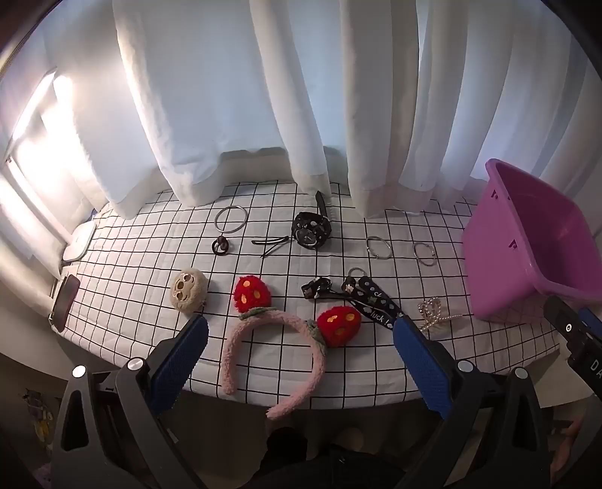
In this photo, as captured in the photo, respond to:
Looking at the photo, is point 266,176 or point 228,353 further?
point 266,176

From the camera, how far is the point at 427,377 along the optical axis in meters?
0.072

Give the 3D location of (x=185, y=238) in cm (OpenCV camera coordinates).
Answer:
(-24.5, -2.8, 44.6)

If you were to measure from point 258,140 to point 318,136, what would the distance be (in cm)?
15.2

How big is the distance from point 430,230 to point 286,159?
0.343 metres

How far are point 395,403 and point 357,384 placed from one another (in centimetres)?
6.9

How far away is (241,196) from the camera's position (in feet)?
1.642

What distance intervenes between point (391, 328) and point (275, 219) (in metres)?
0.296

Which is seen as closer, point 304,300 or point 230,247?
point 304,300

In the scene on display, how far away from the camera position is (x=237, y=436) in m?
0.790

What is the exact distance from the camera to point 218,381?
0.968 ft

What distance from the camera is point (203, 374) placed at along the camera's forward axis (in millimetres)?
300

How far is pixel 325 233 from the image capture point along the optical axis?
391 millimetres

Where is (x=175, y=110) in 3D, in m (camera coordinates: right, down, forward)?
(-0.222, -0.249, 0.307)

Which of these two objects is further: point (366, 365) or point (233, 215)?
point (233, 215)

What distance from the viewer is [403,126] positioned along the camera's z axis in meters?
0.291

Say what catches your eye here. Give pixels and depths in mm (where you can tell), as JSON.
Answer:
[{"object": "beige plush clip", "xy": [188, 290], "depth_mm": 338}, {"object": "hairpin", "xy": [282, 239], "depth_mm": 424}, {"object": "curtain", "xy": [233, 94], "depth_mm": 356}, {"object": "bench", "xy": [124, 263], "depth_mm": 422}, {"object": "small dark ring", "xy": [221, 246]}, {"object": "steel bangle", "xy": [230, 220]}]

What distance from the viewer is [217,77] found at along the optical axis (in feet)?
1.046
